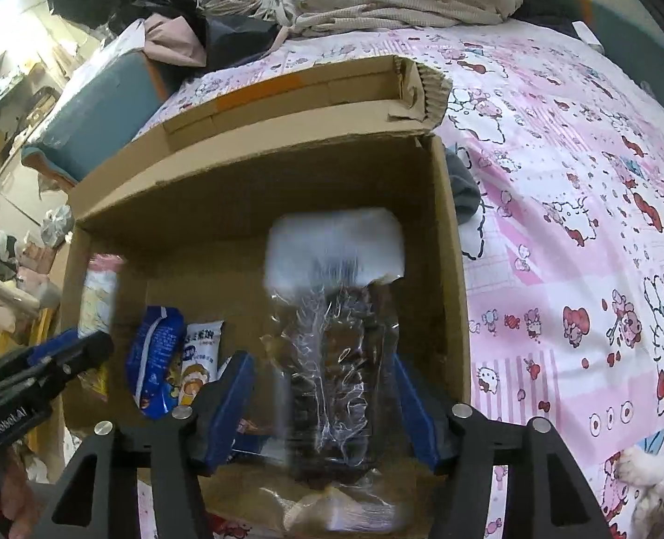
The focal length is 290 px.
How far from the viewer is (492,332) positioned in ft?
0.62

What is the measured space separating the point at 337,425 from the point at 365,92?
0.28m

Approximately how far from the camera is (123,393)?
200mm

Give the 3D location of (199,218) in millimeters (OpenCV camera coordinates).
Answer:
(-97, -39, 192)

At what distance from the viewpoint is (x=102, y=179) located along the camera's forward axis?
0.20 metres

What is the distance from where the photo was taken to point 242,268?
23.3 cm

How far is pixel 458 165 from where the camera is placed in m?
0.22

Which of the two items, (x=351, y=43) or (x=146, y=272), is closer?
(x=146, y=272)

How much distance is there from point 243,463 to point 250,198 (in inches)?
6.91

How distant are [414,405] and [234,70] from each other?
0.80 m

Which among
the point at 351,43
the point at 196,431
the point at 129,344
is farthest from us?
the point at 351,43

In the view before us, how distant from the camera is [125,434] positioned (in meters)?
0.06

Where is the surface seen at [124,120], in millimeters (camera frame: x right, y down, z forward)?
(-475, -357, 470)

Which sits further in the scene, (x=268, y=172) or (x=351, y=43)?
(x=351, y=43)

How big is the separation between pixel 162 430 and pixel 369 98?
0.30 meters

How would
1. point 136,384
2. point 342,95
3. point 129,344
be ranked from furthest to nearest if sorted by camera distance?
point 342,95 → point 129,344 → point 136,384

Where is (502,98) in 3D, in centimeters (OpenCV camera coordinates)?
(24.3, -24.4, 29.8)

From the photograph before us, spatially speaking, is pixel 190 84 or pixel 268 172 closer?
pixel 268 172

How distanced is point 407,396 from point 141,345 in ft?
0.74

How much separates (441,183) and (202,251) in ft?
0.70

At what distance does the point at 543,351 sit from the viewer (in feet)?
0.54

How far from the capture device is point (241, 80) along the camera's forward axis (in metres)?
0.53

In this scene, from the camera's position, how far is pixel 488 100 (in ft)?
0.99
